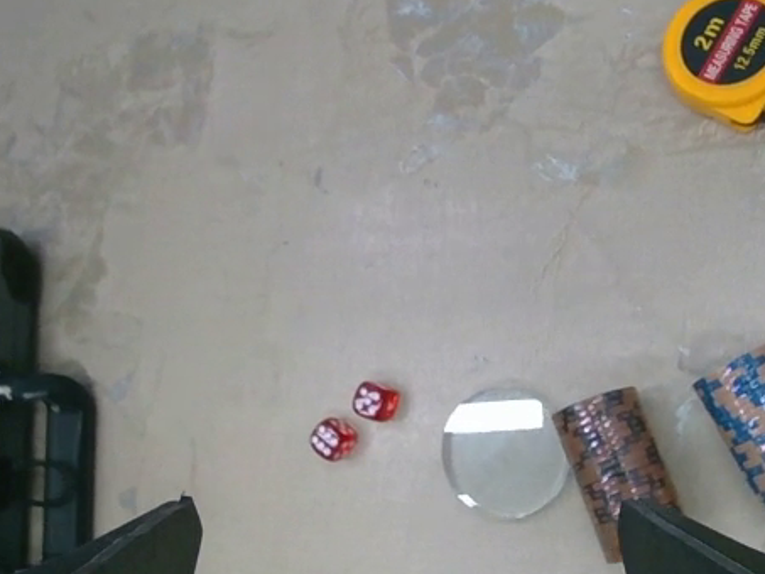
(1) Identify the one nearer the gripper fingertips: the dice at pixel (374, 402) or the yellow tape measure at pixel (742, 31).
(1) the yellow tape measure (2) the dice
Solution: (2) the dice
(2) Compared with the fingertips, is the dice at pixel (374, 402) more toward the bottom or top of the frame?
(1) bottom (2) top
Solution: (2) top
